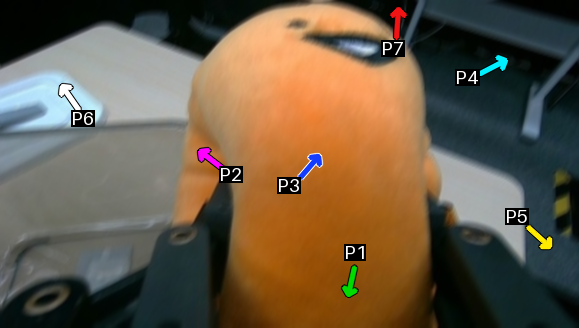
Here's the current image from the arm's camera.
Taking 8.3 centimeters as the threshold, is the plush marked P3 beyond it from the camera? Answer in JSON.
{"answer": false}
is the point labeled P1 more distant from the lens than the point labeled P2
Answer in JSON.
{"answer": false}
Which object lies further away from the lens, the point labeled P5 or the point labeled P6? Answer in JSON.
{"answer": "point labeled P5"}
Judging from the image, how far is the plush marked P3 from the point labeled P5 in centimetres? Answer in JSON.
{"answer_cm": 141.9}
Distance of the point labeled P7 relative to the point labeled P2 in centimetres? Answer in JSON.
{"answer_cm": 209.8}
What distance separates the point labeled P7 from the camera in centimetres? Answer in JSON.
{"answer_cm": 185.4}
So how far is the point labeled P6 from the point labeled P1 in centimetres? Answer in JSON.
{"answer_cm": 56.6}
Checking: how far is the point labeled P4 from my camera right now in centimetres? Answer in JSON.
{"answer_cm": 191.1}
